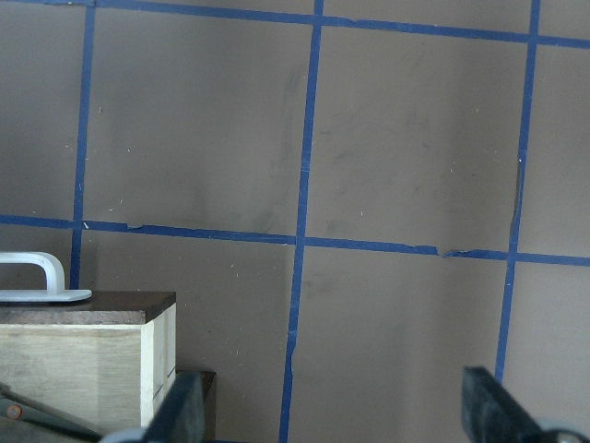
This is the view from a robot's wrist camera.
[request] Tell me the distance between the camera and pixel (48, 106).
[A] 28.9 in [B] 18.0 in
[reply] B
[request] depth from camera for pixel (512, 303)
[A] 18.9 in [B] 3.9 in [C] 6.7 in [D] 11.2 in
[reply] A
[request] What distance separates pixel (366, 187) from pixel (48, 106)?
[A] 13.9 in [B] 24.2 in
[reply] A
[request] Camera-wise, pixel (256, 185) or pixel (59, 365), which is closer?
[A] pixel (59, 365) [B] pixel (256, 185)
[reply] A
